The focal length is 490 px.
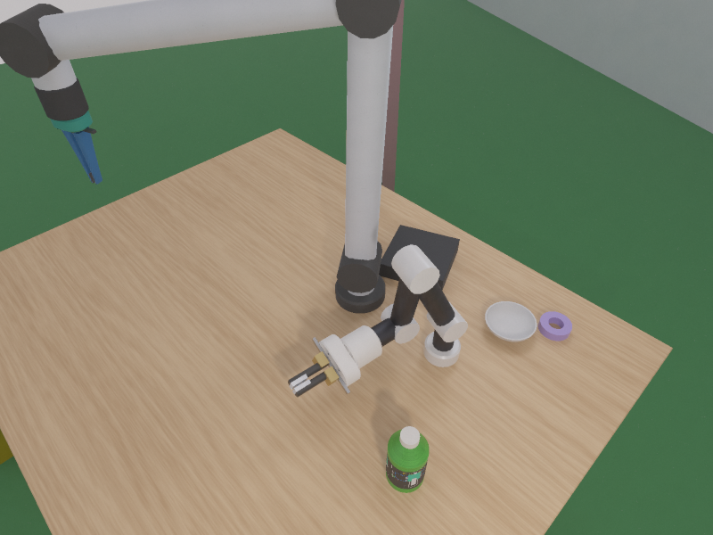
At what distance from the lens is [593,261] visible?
2.170 meters

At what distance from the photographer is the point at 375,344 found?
0.902 metres

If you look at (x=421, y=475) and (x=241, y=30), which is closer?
(x=241, y=30)

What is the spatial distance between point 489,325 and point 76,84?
91.5 centimetres

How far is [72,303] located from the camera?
1.127 m

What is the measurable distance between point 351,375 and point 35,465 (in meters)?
0.570

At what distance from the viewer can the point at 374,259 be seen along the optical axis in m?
1.032

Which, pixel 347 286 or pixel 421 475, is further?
pixel 347 286

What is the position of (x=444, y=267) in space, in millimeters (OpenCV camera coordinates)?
(204, -1, 1142)

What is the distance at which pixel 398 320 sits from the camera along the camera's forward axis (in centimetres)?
91.5

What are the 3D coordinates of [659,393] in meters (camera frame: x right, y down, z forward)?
(1.044, 0.434, 1.695)

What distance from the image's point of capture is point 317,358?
0.878 m

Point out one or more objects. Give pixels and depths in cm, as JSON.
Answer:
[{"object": "bowl", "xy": [511, 321], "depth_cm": 107.1}, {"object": "bottle", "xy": [406, 459], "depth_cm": 75.0}]

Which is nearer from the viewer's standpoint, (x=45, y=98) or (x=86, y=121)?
(x=45, y=98)

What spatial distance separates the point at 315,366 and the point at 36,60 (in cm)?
67.8

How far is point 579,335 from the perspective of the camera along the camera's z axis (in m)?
1.046

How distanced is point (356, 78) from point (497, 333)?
0.581 meters

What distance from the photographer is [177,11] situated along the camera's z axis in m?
0.724
